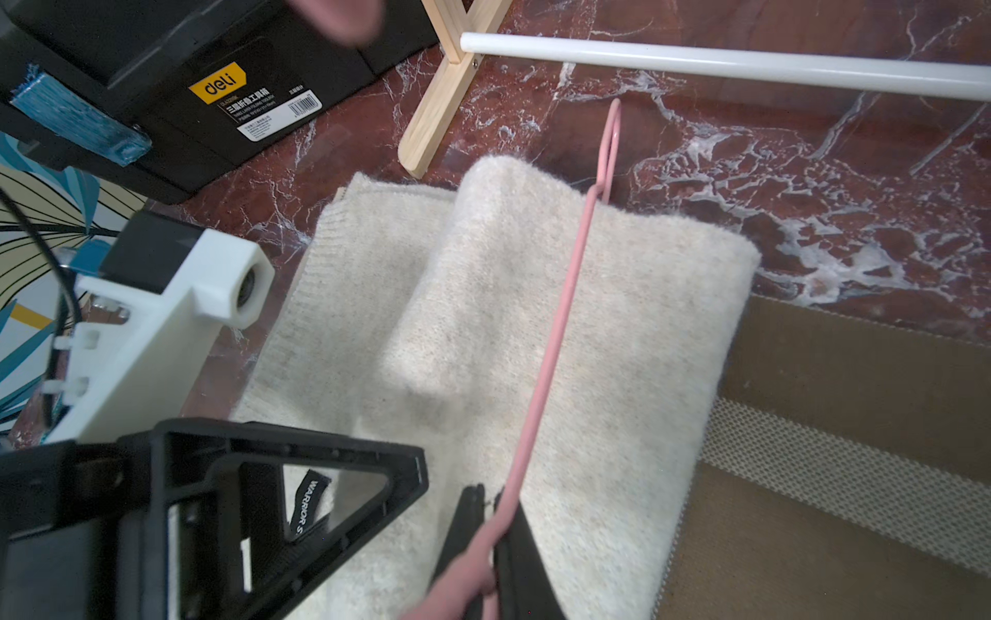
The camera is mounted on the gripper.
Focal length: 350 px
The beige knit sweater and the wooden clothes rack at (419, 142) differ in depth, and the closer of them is the beige knit sweater.
